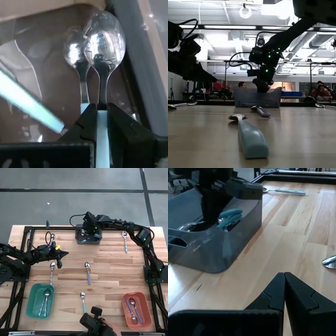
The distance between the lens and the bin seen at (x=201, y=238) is nineteen centimetres.
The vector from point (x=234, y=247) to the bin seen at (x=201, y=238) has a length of seven centimetres.
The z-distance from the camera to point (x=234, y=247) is twenty-five centimetres.
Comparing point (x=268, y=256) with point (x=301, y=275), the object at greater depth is point (x=268, y=256).
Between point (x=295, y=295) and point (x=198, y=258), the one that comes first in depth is point (x=295, y=295).
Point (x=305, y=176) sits fifty-six centimetres from the camera.
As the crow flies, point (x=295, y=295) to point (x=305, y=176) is sixty-one centimetres.
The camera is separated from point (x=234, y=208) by thirty-seven centimetres.
